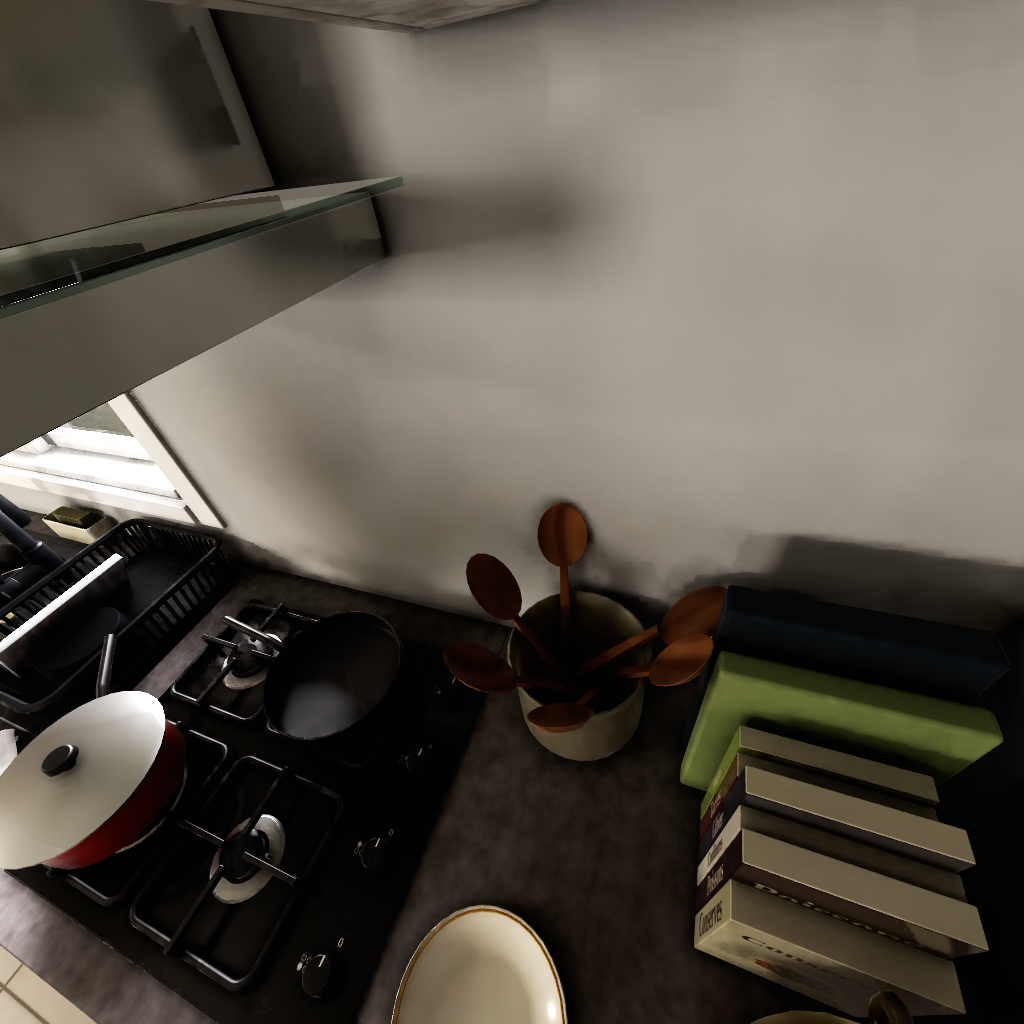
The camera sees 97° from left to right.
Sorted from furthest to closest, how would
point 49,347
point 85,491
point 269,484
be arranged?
point 85,491, point 269,484, point 49,347

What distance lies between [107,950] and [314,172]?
37.96 inches

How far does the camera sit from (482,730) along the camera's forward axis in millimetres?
737

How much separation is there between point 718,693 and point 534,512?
0.317 metres

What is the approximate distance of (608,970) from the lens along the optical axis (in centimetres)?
51.8

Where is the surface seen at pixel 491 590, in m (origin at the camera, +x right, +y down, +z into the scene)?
(-0.030, 0.114, 0.658)

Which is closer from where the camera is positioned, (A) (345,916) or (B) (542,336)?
(B) (542,336)

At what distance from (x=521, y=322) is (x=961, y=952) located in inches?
25.00

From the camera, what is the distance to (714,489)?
0.524 m

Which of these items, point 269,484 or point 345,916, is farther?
point 269,484

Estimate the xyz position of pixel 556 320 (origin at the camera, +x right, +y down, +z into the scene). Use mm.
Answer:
(45, -193, 457)

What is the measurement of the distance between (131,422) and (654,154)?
95.5 cm

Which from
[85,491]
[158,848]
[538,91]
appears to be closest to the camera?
[538,91]

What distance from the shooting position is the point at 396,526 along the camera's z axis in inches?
31.08

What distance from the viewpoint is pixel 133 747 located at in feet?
2.083

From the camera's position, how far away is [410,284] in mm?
485

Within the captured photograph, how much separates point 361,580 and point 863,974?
87.9cm

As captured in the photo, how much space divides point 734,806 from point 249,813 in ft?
2.218

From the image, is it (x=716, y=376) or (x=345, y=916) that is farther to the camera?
(x=345, y=916)

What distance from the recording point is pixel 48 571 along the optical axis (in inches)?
42.45

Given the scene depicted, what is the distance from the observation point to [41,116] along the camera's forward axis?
298mm

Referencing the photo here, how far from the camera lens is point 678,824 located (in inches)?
24.11

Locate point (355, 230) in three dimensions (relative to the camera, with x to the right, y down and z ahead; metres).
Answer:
(-0.147, -0.264, 0.425)
